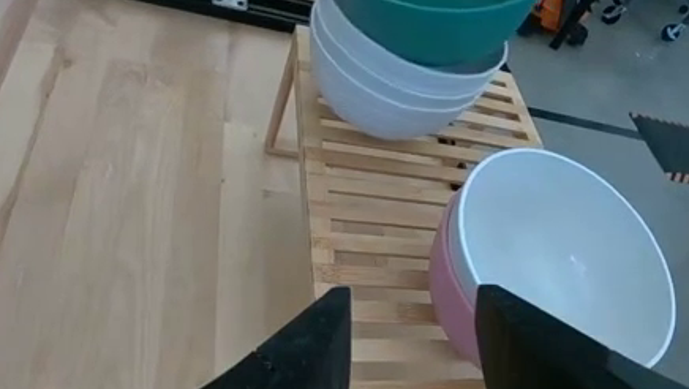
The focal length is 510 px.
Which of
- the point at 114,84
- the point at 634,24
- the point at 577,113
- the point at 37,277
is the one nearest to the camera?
the point at 37,277

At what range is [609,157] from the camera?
2.422 m

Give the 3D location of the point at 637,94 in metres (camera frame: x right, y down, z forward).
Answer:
(1.706, -0.582, 2.922)

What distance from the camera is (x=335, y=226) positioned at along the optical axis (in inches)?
14.60

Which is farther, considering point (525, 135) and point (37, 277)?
point (525, 135)

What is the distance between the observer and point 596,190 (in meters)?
0.338

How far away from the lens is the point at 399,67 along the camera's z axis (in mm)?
354

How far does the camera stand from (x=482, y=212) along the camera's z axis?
32.8cm

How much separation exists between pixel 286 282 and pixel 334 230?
0.173 meters

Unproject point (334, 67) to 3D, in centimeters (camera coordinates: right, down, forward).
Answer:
(-0.7, -9.3, 37.9)

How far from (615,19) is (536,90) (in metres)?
1.411

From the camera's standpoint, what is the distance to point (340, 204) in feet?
1.262

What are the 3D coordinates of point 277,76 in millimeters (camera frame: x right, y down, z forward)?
(-92, -161, 715)

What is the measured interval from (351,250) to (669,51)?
3953mm

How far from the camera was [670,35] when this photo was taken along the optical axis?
356.7 centimetres

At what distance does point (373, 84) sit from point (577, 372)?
0.326m

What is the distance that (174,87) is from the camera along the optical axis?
64.3 centimetres

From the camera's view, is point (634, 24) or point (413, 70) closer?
point (413, 70)

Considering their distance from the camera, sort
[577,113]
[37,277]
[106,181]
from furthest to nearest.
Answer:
[577,113], [106,181], [37,277]

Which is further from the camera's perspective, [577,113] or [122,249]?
[577,113]

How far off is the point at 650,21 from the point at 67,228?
14.015 ft

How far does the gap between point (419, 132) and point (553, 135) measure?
2.207 meters

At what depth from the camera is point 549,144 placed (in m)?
2.336
